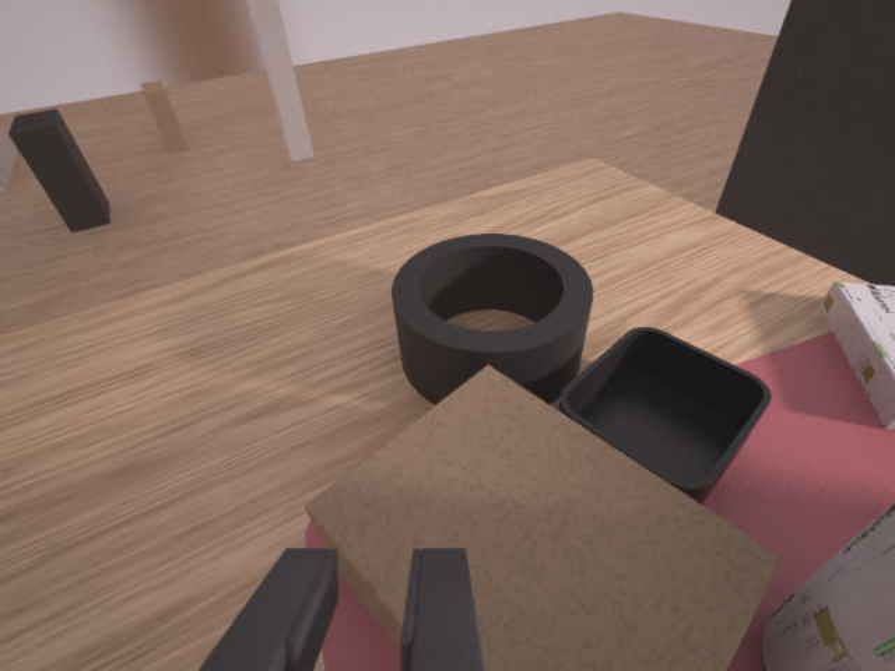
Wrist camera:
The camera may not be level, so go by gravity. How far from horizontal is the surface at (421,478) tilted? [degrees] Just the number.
0
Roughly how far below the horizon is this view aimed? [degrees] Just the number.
42
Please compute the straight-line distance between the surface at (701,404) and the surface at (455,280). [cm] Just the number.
15.1
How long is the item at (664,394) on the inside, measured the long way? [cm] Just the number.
7.3
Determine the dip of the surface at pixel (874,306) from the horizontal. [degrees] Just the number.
0
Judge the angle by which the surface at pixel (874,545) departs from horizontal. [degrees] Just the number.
90
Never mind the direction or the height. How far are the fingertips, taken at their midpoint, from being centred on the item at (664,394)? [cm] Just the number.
14.8
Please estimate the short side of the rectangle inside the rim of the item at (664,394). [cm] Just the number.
6.3
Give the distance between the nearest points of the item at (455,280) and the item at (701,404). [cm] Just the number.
1.2
